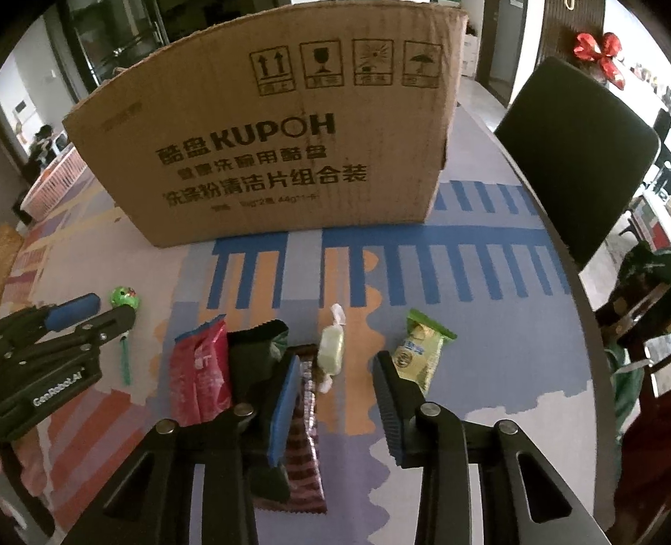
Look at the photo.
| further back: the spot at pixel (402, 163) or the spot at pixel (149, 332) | spot at pixel (149, 332) |
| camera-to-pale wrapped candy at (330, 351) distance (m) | 0.13 |
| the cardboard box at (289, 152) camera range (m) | 0.13 |
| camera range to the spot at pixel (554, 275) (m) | 0.16 |
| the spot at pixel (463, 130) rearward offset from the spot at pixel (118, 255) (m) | 0.05 |
